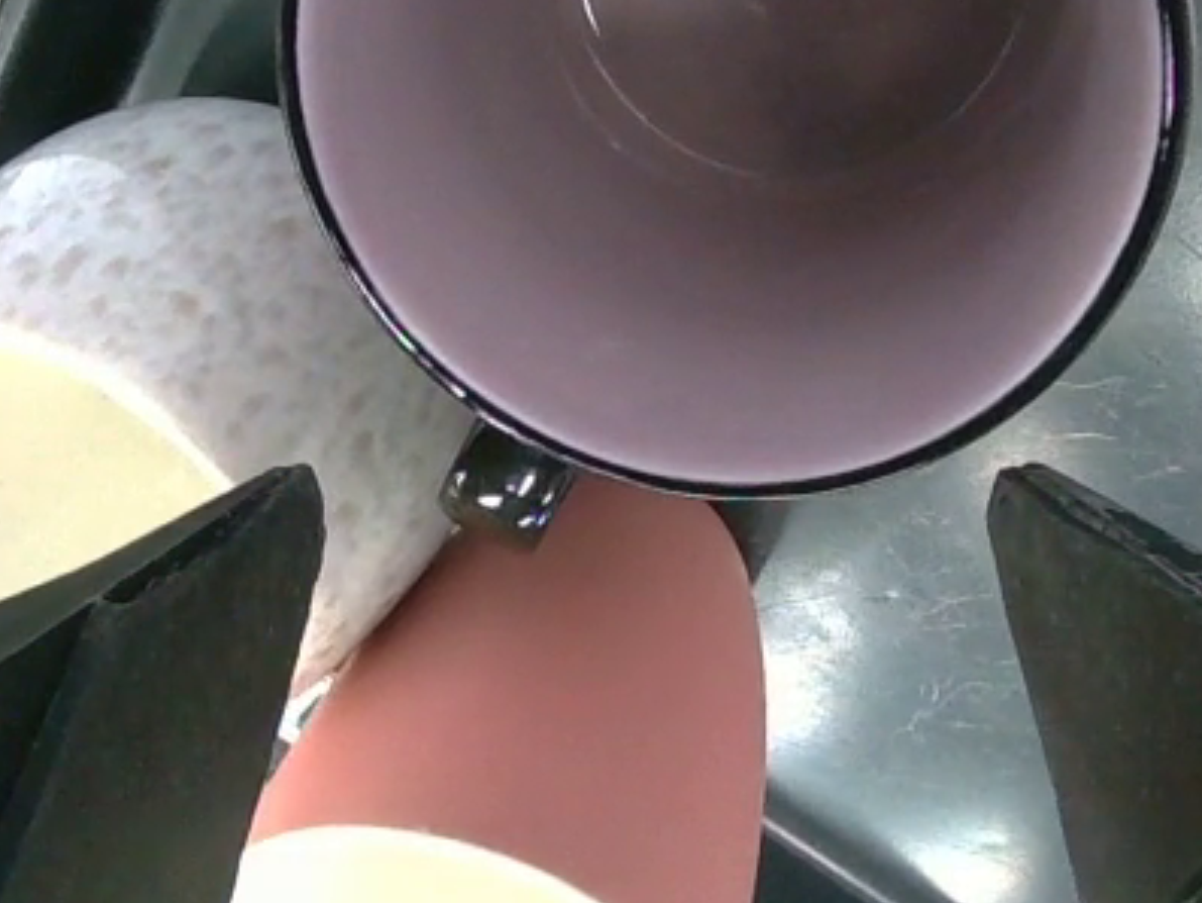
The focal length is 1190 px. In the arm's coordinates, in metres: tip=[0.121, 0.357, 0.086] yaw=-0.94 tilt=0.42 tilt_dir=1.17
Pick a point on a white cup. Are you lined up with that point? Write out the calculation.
White cup: at (128, 328)
Spot straight below the gripper: (756, 239)
Gap right in the image ~ -0.069 m
Gap up in the image ~ 0.017 m (as if seen from straight overhead; perspective puts the point's pixel below the landing spot)
Image right, in the arm's axes = (cos(yaw), sin(yaw)) = (cos(-0.94), sin(-0.94)) = (0.590, -0.808)
Image up, in the arm's axes = (-sin(yaw), cos(yaw)) = (0.808, 0.590)
Move = gap right * image right + gap up * image up = -0.069 * (0.590, -0.808) + 0.017 * (0.808, 0.590) = (-0.027, 0.066) m
Goal = tip + move = (0.121, 0.357) + (-0.027, 0.066) = (0.094, 0.423) m
Length of the move = sqrt((-0.027)**2 + 0.066**2) = 0.071 m
Lined up (within 0.02 m)? 0.071 >= 0.02, so no
